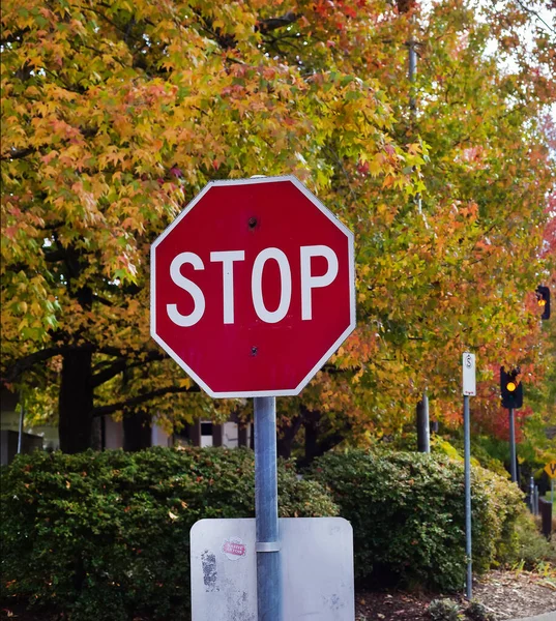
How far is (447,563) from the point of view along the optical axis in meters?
12.5

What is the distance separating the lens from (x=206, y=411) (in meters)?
20.0

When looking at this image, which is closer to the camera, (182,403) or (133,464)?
(133,464)

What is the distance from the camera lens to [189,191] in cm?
1349

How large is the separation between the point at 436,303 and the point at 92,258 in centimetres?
457

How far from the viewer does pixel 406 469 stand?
41.8 feet

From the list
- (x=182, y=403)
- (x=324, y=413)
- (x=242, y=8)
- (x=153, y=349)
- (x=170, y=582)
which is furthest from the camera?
(x=324, y=413)

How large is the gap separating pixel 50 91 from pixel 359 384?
627cm

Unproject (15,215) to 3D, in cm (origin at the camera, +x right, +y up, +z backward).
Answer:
(-247, 89, -977)

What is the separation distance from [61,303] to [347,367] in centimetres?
440

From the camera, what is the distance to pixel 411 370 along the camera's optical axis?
548 inches

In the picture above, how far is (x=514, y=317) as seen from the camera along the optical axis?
15.1 metres

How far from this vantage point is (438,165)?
51.2 ft

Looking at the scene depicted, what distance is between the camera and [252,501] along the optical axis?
996 cm

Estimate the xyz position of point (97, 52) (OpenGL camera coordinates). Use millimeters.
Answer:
(-1918, 2751, -11094)

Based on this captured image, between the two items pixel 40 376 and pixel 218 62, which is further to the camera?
pixel 40 376

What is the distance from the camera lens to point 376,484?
12.1 m

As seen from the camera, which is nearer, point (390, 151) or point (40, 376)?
point (390, 151)

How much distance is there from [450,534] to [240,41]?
20.7ft

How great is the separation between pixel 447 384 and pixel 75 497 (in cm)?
678

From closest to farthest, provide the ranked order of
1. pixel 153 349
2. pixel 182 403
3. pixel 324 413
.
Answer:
1. pixel 153 349
2. pixel 182 403
3. pixel 324 413

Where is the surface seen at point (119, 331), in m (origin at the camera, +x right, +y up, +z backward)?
(-2.32, -0.31, -15.26)

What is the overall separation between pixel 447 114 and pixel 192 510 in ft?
28.4
